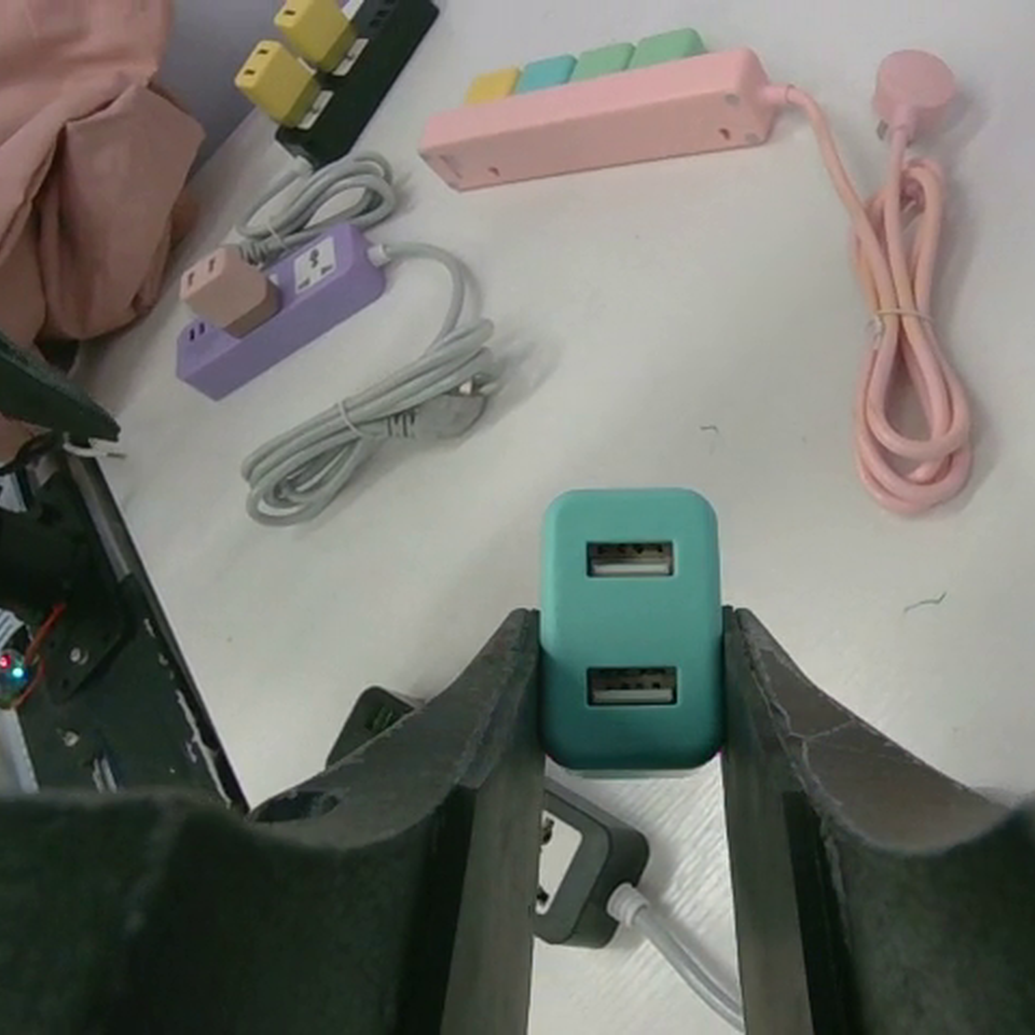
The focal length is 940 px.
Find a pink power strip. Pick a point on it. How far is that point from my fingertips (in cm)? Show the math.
Where the fingertips would meet: pixel (634, 626), depth: about 15.0 cm
Pink power strip: pixel (691, 106), depth: about 48.5 cm
Ahead = object depth - fingertip depth = 48.5 - 15.0 = 33.5 cm
Right of the fingertips: about 2.6 cm
Down from the fingertips: about -23.3 cm
Distance = sqrt(ahead^2 + right^2 + down^2) = sqrt(33.5^2 + 2.6^2 + (-23.3)^2) = 40.9 cm
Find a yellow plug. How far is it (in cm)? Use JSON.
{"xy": [277, 85], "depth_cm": 65.9}
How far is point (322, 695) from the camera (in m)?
0.493
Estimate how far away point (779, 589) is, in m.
0.395
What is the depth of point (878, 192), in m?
0.428
